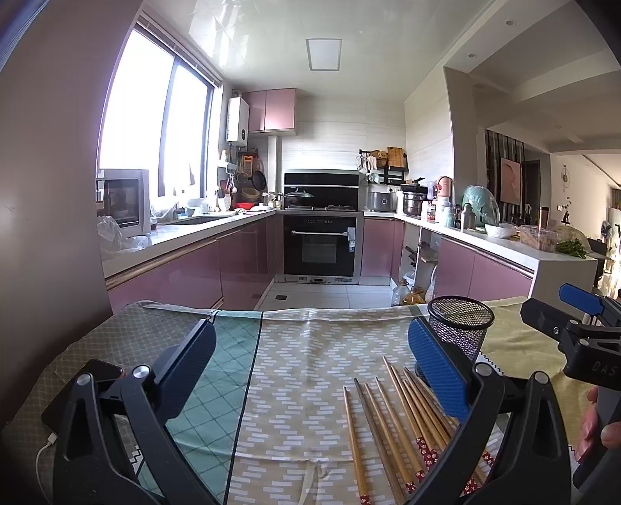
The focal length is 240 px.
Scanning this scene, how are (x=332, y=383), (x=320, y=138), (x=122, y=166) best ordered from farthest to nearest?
1. (x=320, y=138)
2. (x=122, y=166)
3. (x=332, y=383)

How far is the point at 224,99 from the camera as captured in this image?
6.795 feet

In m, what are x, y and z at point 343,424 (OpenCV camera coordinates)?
(0.033, 0.175, 0.197)

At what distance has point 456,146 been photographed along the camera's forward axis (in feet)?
5.06

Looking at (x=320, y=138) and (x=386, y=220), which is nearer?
(x=386, y=220)

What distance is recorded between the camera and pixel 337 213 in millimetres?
2408

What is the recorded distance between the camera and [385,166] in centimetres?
272.0

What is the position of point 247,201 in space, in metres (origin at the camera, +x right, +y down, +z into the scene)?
(-0.732, -0.587, 2.687)

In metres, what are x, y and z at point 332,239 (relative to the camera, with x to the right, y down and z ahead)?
(0.227, -0.139, 2.474)

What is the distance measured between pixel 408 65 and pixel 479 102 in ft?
4.14

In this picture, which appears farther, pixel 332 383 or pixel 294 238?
pixel 294 238

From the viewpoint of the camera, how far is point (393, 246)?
2.46m

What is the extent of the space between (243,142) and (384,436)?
276.9 cm

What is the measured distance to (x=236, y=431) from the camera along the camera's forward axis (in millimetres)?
179

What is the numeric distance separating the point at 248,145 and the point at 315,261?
169.3 cm

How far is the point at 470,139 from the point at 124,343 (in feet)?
7.61

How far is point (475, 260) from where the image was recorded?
935 millimetres

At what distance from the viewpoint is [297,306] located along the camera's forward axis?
6.738 feet

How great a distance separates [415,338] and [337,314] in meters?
0.32

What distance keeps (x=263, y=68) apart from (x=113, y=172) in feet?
6.81

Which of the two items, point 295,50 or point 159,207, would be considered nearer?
point 159,207

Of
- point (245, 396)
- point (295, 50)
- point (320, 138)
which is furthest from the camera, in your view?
point (320, 138)

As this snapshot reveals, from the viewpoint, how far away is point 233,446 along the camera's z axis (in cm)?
16.0
